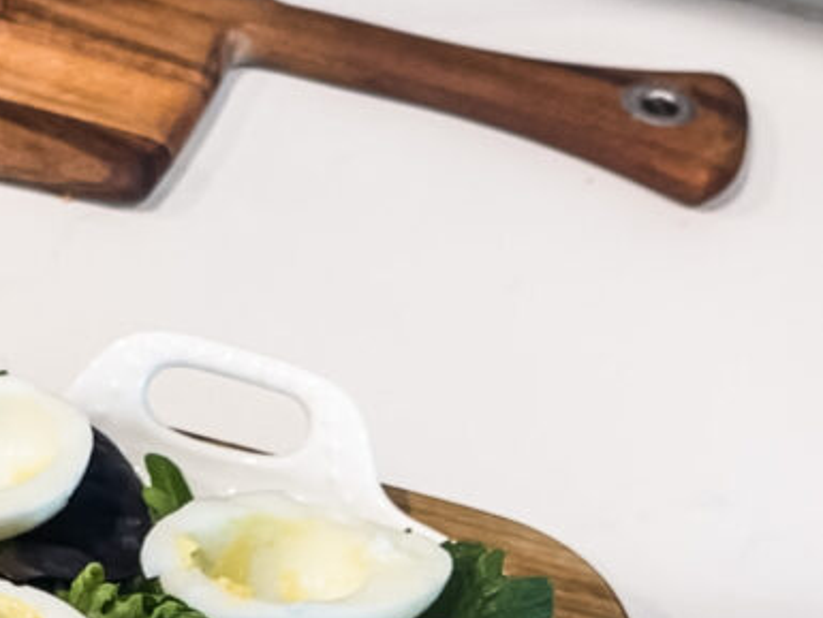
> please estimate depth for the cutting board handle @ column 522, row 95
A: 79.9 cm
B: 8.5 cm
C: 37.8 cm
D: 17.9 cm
A
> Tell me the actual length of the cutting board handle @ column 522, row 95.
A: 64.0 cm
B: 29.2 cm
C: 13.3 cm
C
